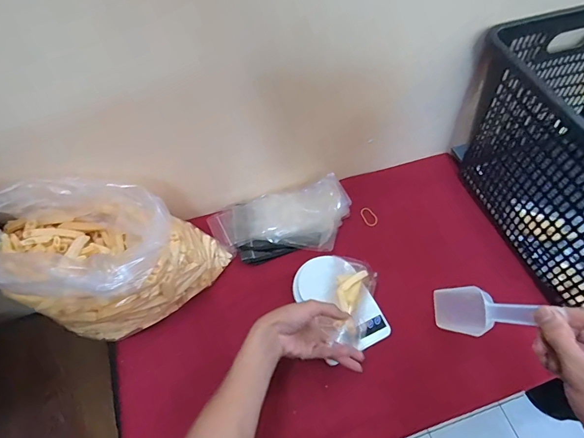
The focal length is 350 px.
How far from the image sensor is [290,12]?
63.3cm

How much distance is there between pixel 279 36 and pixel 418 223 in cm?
48.4

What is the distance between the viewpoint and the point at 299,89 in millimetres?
700

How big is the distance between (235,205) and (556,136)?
0.56 meters

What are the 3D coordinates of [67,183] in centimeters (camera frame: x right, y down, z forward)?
(-34.3, -5.4, 52.1)

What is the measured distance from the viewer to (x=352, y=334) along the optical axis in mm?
552

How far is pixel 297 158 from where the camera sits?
0.75 m

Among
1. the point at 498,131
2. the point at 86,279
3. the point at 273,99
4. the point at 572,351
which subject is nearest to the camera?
the point at 572,351

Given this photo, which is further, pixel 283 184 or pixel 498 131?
pixel 283 184

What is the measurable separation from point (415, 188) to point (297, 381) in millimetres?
487

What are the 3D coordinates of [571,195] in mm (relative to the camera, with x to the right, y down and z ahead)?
(399, -34, 503)

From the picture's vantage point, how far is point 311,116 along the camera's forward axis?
72.3 cm

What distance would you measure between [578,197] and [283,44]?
54.1 cm

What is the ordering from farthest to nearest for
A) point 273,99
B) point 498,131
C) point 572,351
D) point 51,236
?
point 273,99
point 498,131
point 51,236
point 572,351

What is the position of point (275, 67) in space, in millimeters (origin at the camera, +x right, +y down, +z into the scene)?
(-34, -297, 680)

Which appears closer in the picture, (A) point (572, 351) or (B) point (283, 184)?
(A) point (572, 351)

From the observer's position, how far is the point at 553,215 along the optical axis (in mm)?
555

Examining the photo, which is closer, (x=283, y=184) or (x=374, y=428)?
(x=374, y=428)

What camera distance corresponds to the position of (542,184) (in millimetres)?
552

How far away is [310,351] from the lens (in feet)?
1.73

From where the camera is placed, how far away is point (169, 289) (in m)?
0.55

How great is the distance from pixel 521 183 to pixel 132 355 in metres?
0.73

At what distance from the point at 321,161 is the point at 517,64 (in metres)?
0.37
